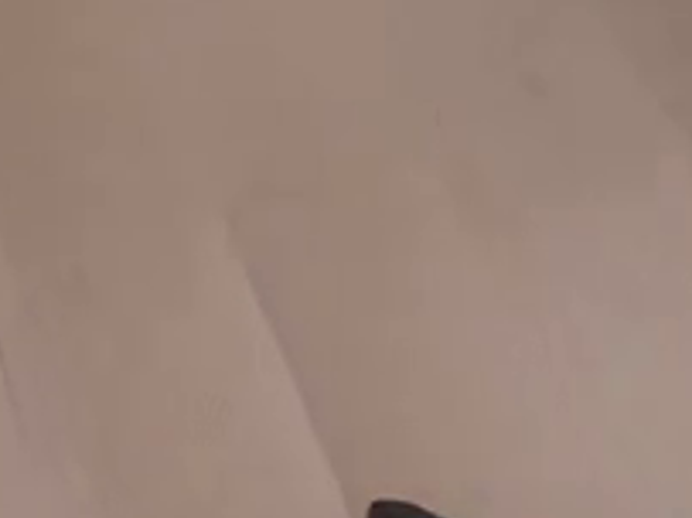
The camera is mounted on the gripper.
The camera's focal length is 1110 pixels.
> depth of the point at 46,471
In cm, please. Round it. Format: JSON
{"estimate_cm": 24}
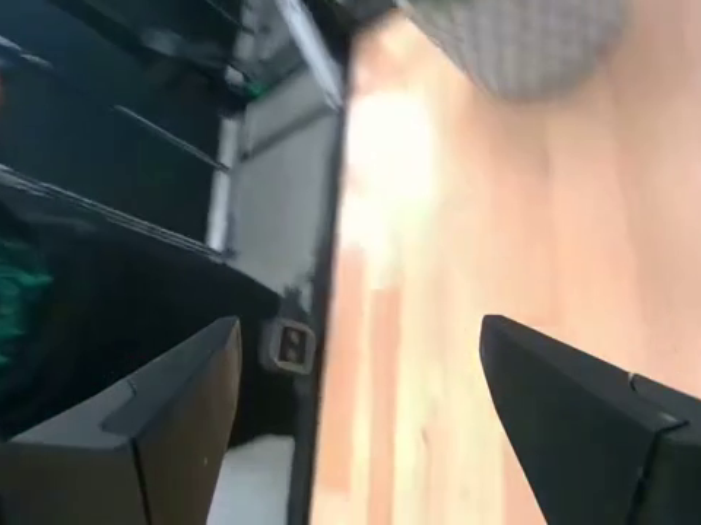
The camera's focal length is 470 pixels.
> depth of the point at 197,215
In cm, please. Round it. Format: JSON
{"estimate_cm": 232}
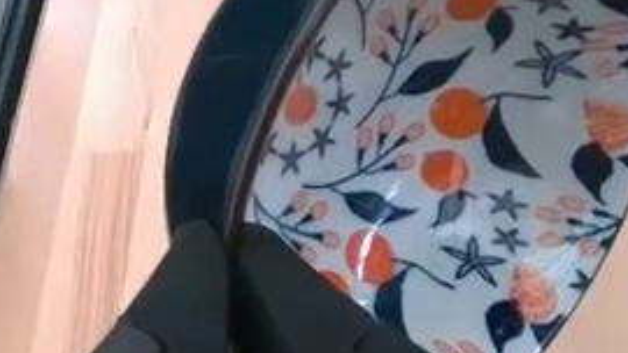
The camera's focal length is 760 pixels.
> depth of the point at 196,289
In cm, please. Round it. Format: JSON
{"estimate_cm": 8}
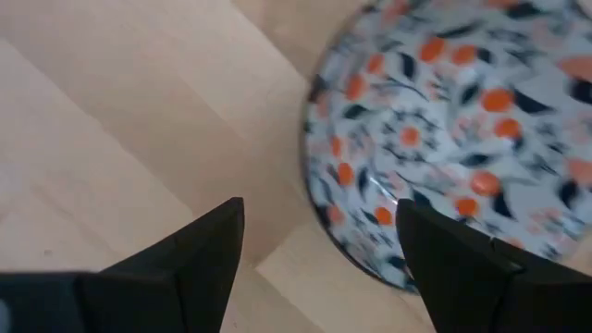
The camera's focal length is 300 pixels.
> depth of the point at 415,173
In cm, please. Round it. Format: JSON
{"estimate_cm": 15}
